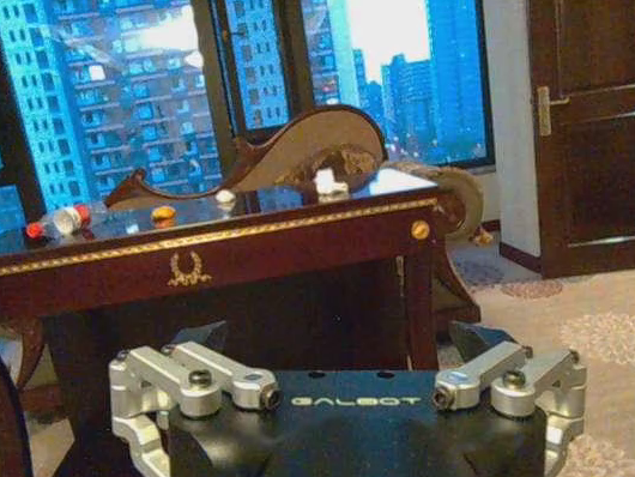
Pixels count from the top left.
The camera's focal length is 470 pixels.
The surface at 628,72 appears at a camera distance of 210.1 centimeters.
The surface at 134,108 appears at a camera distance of 248.3 centimeters.
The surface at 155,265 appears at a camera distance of 88.9 centimeters.
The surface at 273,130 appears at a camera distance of 259.9 centimeters.
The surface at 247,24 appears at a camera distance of 245.9 centimeters.
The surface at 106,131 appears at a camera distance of 248.4 centimeters.
